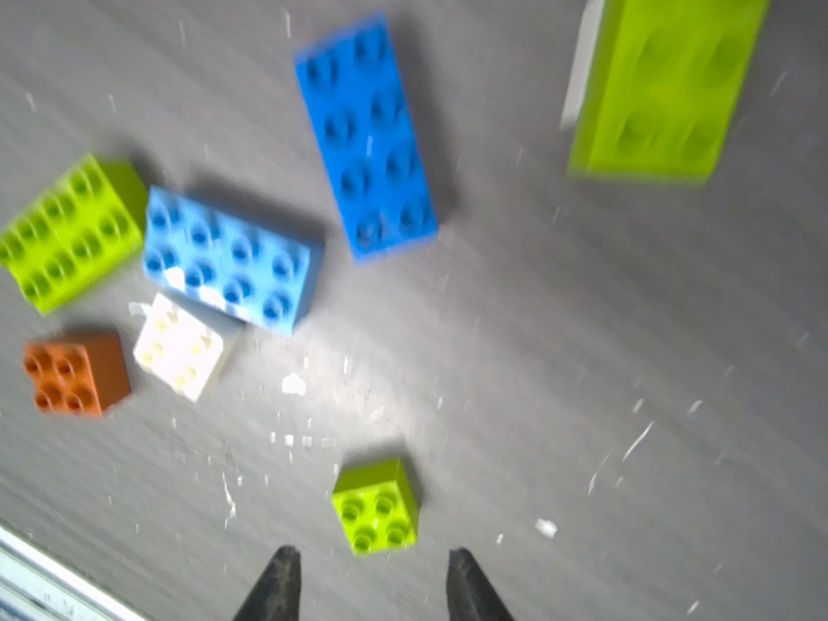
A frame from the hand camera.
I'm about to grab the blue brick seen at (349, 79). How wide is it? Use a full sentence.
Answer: The blue brick seen at (349, 79) is approximately 1.2 in in width.
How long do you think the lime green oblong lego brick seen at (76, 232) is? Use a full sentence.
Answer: Measured along its longest side, the lime green oblong lego brick seen at (76, 232) is about 2.6 in.
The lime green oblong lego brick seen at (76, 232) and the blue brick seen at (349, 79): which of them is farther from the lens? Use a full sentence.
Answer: Of the lime green oblong lego brick seen at (76, 232) and the blue brick seen at (349, 79), the camera is farther from the lime green oblong lego brick.
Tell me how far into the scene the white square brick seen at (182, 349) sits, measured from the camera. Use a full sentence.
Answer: In this image, the depth of the white square brick seen at (182, 349) is roughly 6.4 in.
